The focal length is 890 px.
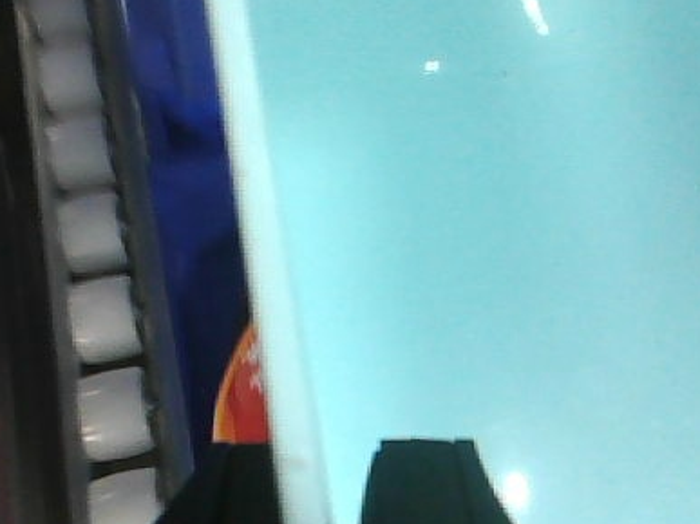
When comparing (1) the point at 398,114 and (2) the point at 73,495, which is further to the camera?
(2) the point at 73,495

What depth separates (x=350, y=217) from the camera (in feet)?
0.714

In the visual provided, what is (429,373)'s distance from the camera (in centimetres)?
20.9

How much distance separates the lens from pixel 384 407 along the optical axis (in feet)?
0.680

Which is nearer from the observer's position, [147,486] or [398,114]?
[398,114]

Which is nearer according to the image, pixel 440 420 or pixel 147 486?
pixel 440 420

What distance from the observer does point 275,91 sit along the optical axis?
0.223m

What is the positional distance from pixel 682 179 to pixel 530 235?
0.041 m

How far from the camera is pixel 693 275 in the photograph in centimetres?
21.5

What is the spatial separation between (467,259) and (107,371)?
6.99 inches

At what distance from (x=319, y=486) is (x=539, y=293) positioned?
0.427ft

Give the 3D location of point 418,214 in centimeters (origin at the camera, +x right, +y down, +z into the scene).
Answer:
(1.7, -1.2, 21.5)

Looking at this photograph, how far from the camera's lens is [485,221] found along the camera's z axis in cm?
21.4

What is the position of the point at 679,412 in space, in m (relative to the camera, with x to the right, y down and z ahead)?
(0.075, 0.035, 0.208)

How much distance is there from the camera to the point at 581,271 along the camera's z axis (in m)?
0.212

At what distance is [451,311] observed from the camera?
0.692 feet

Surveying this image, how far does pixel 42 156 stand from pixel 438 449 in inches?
11.68

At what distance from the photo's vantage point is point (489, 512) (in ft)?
0.305

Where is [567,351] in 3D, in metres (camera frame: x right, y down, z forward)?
(0.050, 0.021, 0.209)

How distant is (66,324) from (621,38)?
221mm
